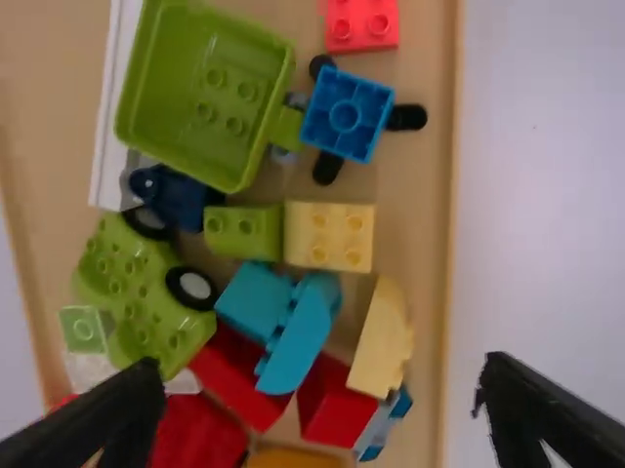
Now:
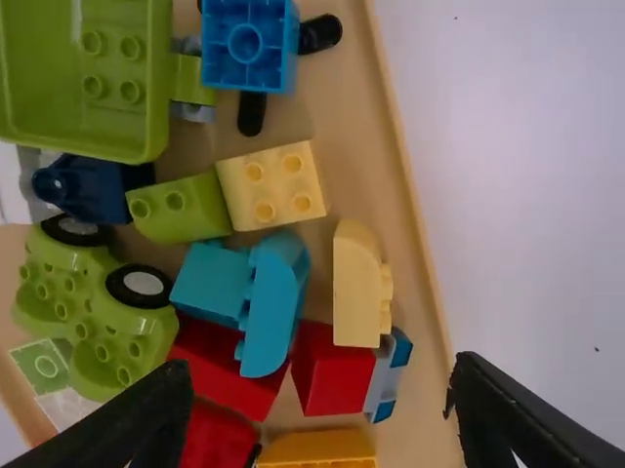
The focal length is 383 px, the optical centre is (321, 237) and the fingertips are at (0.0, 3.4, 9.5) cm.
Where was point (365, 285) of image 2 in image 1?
[389, 344]
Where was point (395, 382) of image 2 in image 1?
[388, 431]
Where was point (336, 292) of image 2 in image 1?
[362, 341]
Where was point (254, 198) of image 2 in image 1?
[313, 241]
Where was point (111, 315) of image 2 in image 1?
[160, 305]
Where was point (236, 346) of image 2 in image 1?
[258, 362]
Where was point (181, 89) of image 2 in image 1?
[276, 133]
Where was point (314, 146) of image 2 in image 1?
[376, 212]
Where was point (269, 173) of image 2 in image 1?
[332, 224]
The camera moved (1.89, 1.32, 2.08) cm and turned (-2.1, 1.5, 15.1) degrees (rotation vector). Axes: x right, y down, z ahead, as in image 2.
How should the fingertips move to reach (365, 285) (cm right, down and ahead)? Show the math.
Match in image 1: (389, 344)
Lens distortion: small
Without the rotation = (389, 344) rotated by (2.1, -1.5, -15.1) degrees = (402, 309)
Disparity in x = 402 − 365 = 37 px
Pixels from centre = 402 − 321 = 81 px
Depth = (focal length × move right − pixels from centre × move ahead) / disparity = (383 × 1.89 − 81 × 2.08) / 37 = (723.87 − 168.48) / 37 = 555.39 / 37 = 15.0 cm
Right of the camera = (x − centre x) × depth / focal length = (365 − 321) × 15.0 / 383 = 1.7 cm
Down from the camera = (y − centre y) × depth / focal length = (285 − 237) × 15.0 / 383 = 1.9 cm
From the fingertips = (right, down, depth) − fingertips = (1.7, 1.9, 15.0) − (0.0, 3.4, 9.5) = (1.7, -1.5, 5.5) cm
Would the fingertips close on that exact spot? no
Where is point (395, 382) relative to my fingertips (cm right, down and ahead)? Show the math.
Match in image 1: (388, 431)
Lens distortion: small
Without the rotation = (388, 431) rotated by (2.1, -1.5, -15.1) degrees = (422, 391)
Disparity in x = 422 − 395 = 27 px
Pixels from centre = 422 − 321 = 101 px
Depth = (focal length × move right − pixels from centre × move ahead) / disparity = (383 × 1.89 − 101 × 2.08) / 27 = (723.87 − 210.08) / 27 = 513.79 / 27 = 19.0 cm
Right of the camera = (x − centre x) × depth / focal length = (395 − 321) × 19.0 / 383 = 3.7 cm
Down from the camera = (y − centre y) × depth / focal length = (382 − 237) × 19.0 / 383 = 7.2 cm
From the fingertips = (right, down, depth) − fingertips = (3.7, 7.2, 19.0) − (0.0, 3.4, 9.5) = (3.7, 3.8, 9.5) cm
Would the fingertips close on that exact spot? no
